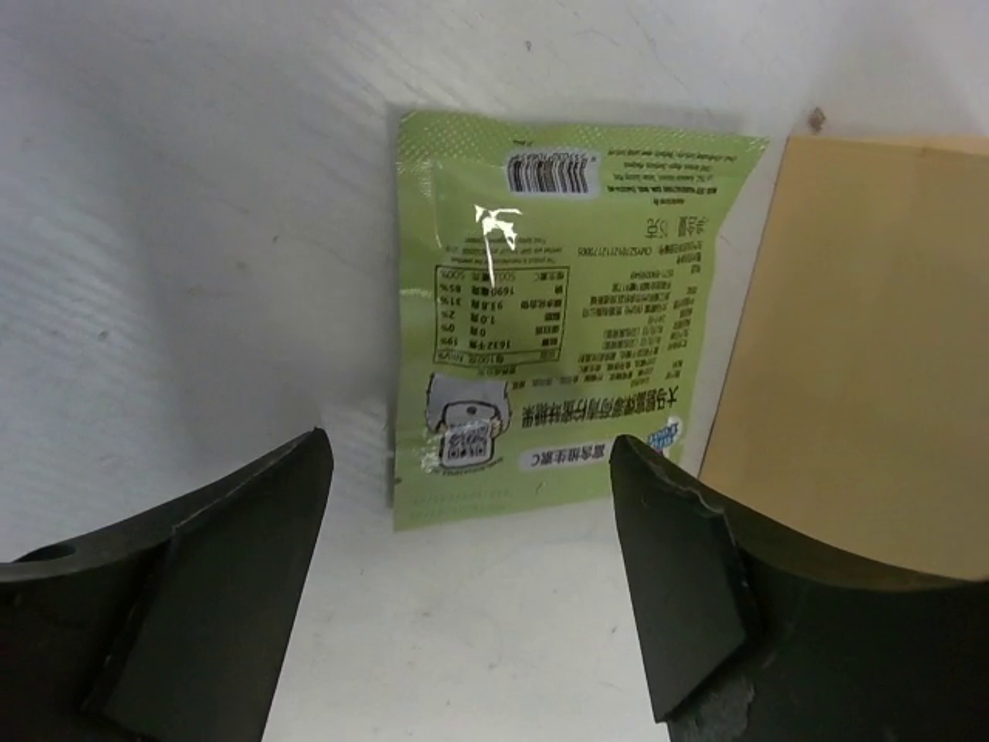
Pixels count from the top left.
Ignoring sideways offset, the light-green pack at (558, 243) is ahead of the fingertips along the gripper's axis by 3.1 cm.
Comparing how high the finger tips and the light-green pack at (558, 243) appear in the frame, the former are lower.
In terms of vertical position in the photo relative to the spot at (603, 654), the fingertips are further up.
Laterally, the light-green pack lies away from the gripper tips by 2.1 cm right.
